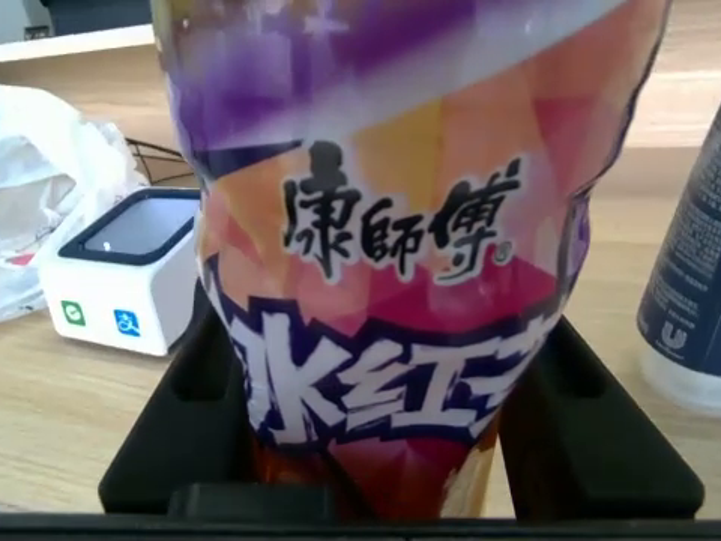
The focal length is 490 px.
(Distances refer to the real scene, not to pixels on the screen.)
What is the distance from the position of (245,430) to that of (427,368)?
0.033 m

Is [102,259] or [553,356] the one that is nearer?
[553,356]

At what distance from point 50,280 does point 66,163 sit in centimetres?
27.0

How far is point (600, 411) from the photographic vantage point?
0.079 m

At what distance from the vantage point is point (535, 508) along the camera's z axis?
0.270ft

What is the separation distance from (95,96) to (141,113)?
7.5cm

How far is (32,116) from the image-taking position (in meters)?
0.493

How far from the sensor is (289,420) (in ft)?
0.237

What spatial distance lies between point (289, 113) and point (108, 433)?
26.7 centimetres

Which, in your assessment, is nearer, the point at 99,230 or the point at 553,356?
the point at 553,356

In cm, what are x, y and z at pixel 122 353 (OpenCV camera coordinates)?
(-15.7, 5.5, 31.4)

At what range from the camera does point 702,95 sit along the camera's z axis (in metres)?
0.473

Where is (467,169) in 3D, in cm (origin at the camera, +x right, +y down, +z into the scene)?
(1.1, -1.1, 5.4)

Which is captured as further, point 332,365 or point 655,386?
point 655,386

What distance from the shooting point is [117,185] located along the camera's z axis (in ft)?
1.524

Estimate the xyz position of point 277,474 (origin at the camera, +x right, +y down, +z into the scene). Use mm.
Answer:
(-14, 34, 80)

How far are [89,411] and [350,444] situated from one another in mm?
261

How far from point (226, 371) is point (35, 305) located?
0.356m

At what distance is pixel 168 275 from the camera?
0.294 metres

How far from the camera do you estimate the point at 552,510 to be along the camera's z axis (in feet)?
0.247

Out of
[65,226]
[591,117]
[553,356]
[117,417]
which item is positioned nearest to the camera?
[591,117]

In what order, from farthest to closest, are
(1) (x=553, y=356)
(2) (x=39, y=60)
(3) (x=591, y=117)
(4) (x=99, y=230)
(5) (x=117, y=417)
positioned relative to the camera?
(2) (x=39, y=60)
(4) (x=99, y=230)
(5) (x=117, y=417)
(1) (x=553, y=356)
(3) (x=591, y=117)

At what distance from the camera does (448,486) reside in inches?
3.22
